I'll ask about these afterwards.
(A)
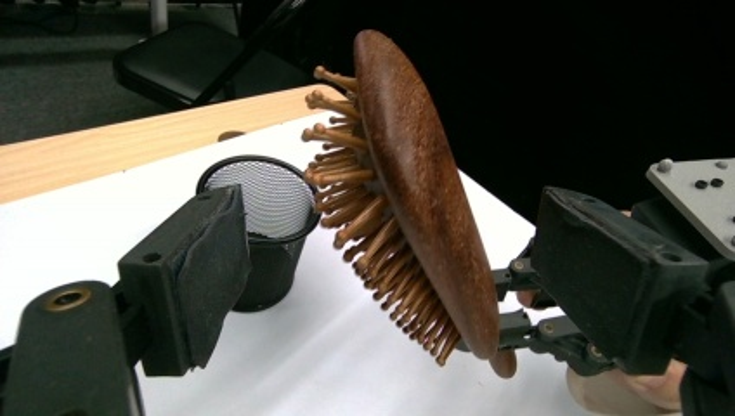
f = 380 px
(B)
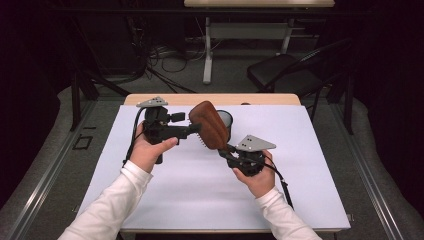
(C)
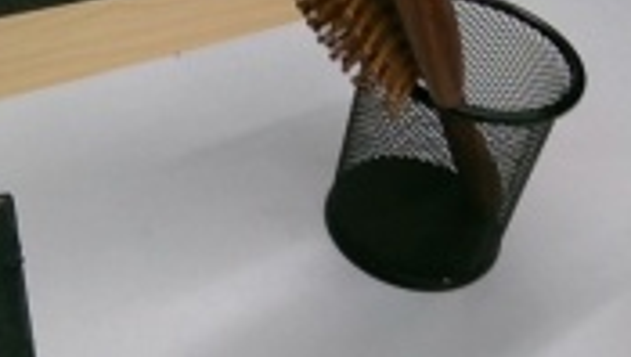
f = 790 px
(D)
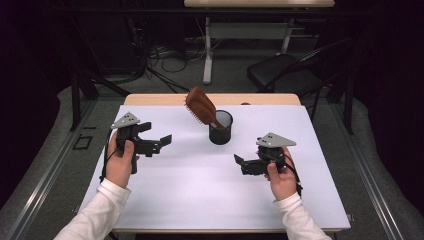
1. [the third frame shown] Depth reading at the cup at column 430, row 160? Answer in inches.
Estimated at 11.5 inches.
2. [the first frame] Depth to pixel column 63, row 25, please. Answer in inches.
It's about 63.4 inches away.
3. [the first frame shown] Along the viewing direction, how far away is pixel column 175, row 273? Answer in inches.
Its depth is about 2.7 inches.
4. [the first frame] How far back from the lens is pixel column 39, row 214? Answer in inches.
It's 12.3 inches away.
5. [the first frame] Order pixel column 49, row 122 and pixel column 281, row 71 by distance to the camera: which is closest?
pixel column 281, row 71
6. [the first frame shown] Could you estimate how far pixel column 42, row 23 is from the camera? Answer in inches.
Pixel column 42, row 23 sits about 61.8 inches away.
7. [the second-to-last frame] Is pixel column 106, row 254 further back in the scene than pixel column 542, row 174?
no
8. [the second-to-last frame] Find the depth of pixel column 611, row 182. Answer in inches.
Close to 16.4 inches.
